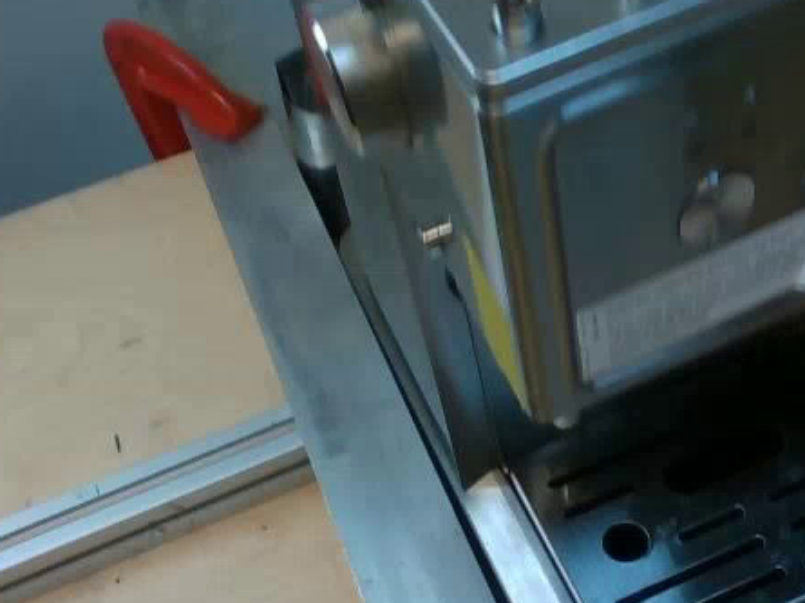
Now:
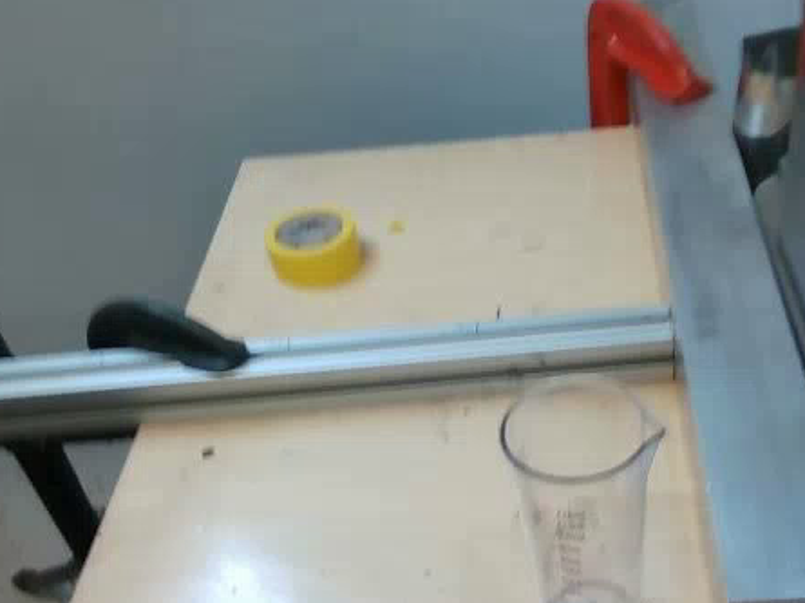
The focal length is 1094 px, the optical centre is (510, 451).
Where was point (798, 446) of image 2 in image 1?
[449, 566]
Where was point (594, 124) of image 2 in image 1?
[154, 155]
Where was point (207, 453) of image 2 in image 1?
out of view
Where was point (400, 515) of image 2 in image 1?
out of view
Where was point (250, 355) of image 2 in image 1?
out of view
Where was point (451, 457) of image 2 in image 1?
out of view
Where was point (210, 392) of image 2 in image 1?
out of view
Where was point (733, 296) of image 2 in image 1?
[348, 392]
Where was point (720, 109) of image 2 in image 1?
[279, 136]
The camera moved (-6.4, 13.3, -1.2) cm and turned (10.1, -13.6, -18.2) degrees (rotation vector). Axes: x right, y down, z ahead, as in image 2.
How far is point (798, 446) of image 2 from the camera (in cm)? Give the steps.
In image 1: (449, 566)
Lens distortion: small
Corrected for the turn = (449, 566) rotated by (-10.1, 13.6, 18.2) degrees = (643, 783)
Disparity in y = 783 - 446 = 337 px
Pixels from centre = 783 - 451 = 332 px
Depth = (focal length * move down - pixels from centre * move ahead) / disparity = (1094 * 13.3 - 332 * (-1.2)) / 337 = (14550.2 - (-398.4)) / 337 = 14948.6 / 337 = 44.4 cm
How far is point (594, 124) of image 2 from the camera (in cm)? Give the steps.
In image 1: (154, 155)
Lens distortion: small
Corrected for the turn = (154, 155) rotated by (-10.1, 13.6, 18.2) degrees = (501, 310)
Disparity in y = 310 - 124 = 186 px
Pixels from centre = 310 - 451 = -141 px
Depth = (focal length * move down - pixels from centre * move ahead) / disparity = (1094 * 13.3 - (-141) * (-1.2)) / 186 = (14550.2 - 169.2) / 186 = 14381 / 186 = 77.3 cm
